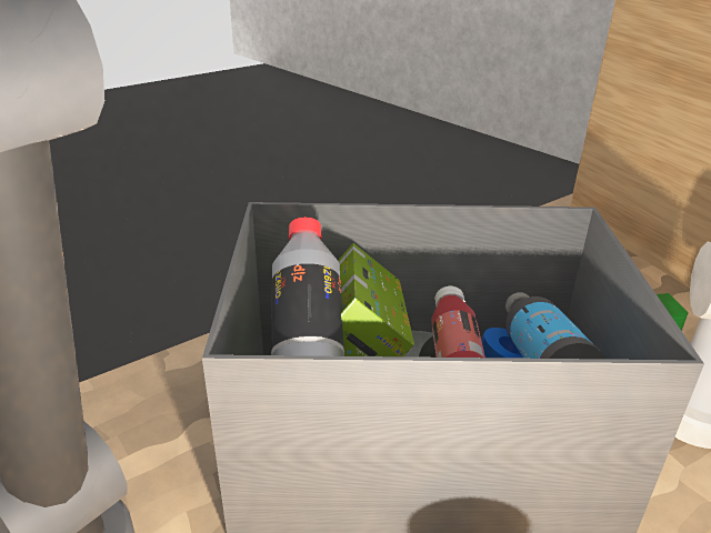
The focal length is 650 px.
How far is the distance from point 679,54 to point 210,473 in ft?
2.705

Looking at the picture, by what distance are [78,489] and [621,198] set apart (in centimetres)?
89.9

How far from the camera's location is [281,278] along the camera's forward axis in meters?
0.552

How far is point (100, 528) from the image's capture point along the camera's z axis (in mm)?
559

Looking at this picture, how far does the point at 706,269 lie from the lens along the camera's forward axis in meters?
0.654

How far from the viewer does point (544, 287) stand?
0.762 m

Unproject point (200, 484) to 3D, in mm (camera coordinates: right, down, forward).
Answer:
(-157, 221, 655)

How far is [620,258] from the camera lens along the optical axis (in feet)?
2.080

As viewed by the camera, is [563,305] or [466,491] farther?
[563,305]

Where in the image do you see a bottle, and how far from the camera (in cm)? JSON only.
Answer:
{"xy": [306, 295], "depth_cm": 53.5}

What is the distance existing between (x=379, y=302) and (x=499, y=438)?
6.14 inches

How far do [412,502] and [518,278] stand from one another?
300mm

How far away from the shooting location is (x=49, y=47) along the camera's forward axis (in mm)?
285

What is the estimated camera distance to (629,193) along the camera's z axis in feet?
3.410

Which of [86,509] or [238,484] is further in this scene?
[238,484]

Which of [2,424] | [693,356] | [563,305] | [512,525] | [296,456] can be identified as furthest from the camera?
[563,305]

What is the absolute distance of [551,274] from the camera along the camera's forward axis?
2.469ft

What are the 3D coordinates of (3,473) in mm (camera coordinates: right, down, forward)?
(-253, 149, 465)
